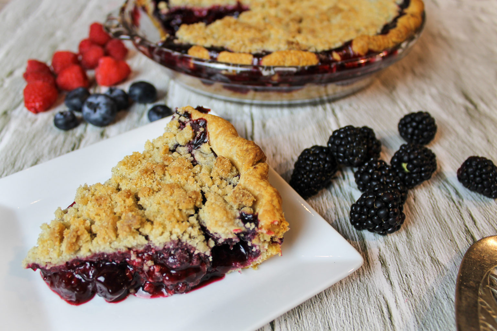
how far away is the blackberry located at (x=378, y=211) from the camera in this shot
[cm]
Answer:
around 20.4 centimeters
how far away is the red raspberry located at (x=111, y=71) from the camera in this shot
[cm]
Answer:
around 30.4 centimeters
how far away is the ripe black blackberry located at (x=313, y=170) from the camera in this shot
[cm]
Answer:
around 22.7 centimeters
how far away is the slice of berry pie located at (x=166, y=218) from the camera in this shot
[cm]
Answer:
around 18.2 centimeters
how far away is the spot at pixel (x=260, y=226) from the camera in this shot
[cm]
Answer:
around 18.1 centimeters
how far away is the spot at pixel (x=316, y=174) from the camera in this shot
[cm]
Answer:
around 22.7 centimeters
